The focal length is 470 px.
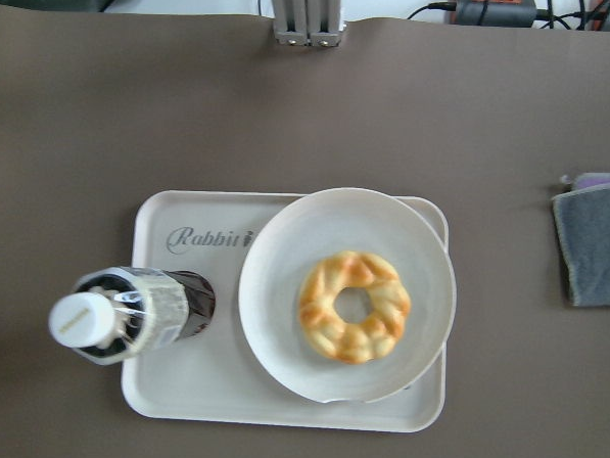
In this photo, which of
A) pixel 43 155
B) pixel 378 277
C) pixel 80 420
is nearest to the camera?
pixel 378 277

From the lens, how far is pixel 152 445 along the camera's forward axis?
1.502 feet

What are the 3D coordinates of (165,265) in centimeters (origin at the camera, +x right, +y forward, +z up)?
(-14.1, 47.6, -3.7)

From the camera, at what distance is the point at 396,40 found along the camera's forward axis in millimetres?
489

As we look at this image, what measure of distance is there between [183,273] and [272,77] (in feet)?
0.724

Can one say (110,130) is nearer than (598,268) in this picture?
No

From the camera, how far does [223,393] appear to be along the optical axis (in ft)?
1.504

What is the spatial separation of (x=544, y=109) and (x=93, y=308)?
445mm

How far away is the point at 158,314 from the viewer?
1.070 feet

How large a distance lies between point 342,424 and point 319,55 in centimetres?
36.9

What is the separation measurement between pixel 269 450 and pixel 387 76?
1.277 ft

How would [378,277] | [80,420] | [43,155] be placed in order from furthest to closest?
[43,155] > [80,420] > [378,277]

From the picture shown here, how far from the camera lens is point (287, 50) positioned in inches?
19.48

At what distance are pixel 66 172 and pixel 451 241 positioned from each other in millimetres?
400

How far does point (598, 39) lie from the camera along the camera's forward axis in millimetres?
479

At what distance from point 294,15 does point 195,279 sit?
268 millimetres

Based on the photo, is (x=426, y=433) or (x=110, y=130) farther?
(x=110, y=130)

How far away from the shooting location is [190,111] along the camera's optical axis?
1.620 feet

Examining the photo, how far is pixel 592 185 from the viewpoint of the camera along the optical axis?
0.459 m

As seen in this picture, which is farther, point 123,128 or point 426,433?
point 123,128

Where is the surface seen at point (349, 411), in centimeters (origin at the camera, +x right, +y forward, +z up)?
(4.3, 45.0, -17.4)

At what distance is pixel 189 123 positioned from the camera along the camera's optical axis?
493 mm

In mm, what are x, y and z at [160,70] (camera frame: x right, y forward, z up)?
(-152, 500, 168)
